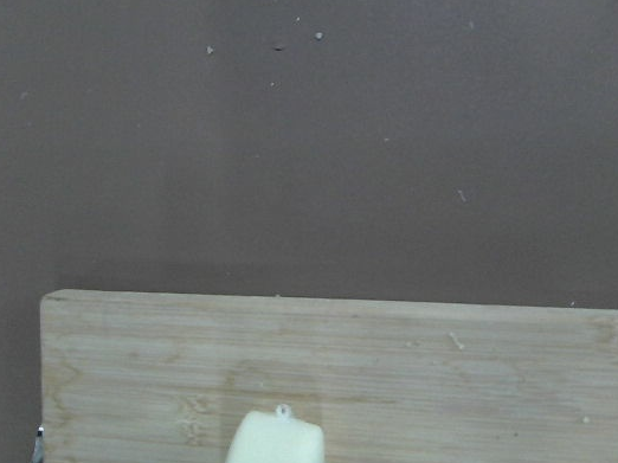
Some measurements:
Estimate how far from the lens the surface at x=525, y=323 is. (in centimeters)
21.7
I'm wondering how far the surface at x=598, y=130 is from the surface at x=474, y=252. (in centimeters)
7.3
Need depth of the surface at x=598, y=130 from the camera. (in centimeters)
22.4
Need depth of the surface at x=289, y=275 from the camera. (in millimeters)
252
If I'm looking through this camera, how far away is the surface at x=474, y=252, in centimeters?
23.7
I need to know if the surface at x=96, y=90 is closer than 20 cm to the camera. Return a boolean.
False
